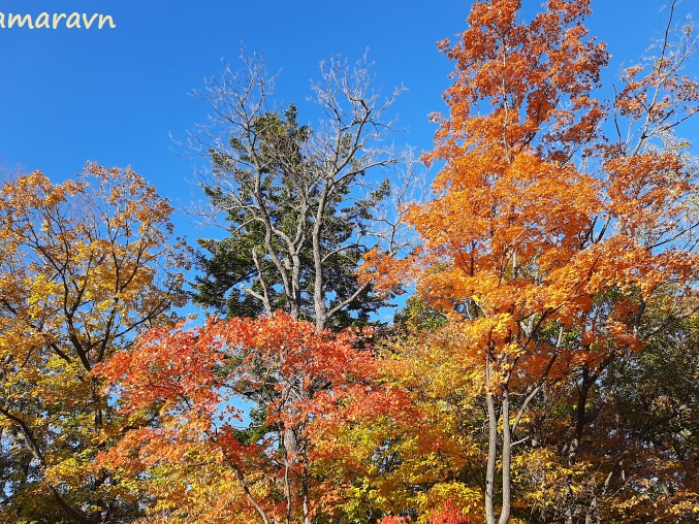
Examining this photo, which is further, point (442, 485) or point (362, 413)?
point (442, 485)

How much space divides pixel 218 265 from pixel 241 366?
1401 centimetres

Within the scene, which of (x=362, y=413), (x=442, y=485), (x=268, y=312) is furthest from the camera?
(x=268, y=312)

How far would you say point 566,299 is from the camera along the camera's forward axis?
9.01 metres

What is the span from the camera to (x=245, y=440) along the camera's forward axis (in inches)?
741

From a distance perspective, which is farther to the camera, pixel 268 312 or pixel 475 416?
pixel 268 312

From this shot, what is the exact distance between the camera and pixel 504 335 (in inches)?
389

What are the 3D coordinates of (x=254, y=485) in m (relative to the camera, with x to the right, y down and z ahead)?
(-2.18, 5.13, 11.44)

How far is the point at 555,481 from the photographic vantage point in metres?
11.3

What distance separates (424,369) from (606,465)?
19.5 feet

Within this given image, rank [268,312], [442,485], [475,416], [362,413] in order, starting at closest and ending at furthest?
[362,413], [442,485], [475,416], [268,312]

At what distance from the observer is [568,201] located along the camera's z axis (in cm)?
942

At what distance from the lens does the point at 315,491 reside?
11.2 m

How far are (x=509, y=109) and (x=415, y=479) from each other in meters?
9.03

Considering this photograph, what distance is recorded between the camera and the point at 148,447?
8.51m

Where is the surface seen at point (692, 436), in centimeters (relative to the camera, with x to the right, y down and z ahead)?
(1150, 587, 1698)

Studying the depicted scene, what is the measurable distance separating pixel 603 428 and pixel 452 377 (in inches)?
235

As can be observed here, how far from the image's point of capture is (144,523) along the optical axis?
11105mm

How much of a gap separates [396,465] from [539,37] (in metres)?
11.5

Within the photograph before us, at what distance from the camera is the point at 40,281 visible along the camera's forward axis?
13.5 meters

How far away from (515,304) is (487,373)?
5.11 ft

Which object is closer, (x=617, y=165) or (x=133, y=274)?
(x=617, y=165)

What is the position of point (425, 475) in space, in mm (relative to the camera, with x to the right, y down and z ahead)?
(1829, 5112, 12019)
